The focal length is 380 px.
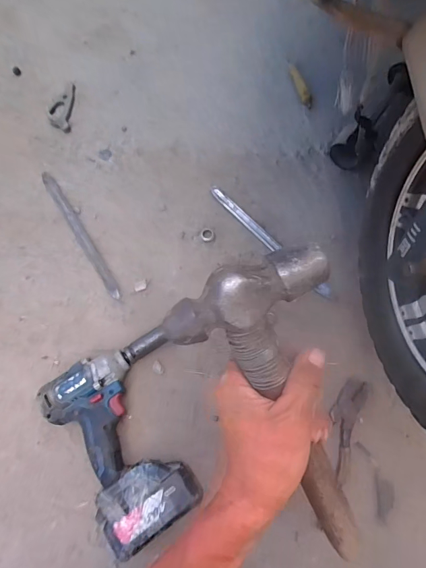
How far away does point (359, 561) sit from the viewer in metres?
0.459

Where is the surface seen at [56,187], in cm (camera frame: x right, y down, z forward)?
(-28.2, -17.5, 68.1)

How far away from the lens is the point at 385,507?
475mm

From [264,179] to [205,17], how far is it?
1.366ft

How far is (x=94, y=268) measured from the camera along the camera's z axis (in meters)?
0.623

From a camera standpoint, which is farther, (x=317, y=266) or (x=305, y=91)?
(x=305, y=91)

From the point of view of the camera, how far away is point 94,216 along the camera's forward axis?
65.7cm

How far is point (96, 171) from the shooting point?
69.5 centimetres

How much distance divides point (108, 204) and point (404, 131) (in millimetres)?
472

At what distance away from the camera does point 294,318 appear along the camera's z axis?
584mm

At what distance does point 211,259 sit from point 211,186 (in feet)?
0.444

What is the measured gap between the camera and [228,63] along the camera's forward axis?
76.5cm

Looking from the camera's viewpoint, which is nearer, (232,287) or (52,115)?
(232,287)

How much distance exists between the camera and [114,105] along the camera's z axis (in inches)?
29.46

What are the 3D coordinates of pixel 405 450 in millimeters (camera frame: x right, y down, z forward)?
(256, 222, 501)

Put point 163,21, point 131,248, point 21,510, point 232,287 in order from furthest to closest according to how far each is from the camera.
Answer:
point 163,21 > point 131,248 > point 21,510 > point 232,287

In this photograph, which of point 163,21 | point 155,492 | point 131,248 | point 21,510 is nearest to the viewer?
point 155,492

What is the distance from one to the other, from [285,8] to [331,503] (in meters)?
0.880

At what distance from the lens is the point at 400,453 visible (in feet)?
1.641

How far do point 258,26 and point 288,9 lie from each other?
0.068m

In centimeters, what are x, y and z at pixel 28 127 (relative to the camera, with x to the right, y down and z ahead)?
(-35.4, -30.1, 72.3)

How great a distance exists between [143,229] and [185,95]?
303 mm

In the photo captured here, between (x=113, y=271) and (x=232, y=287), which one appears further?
(x=113, y=271)
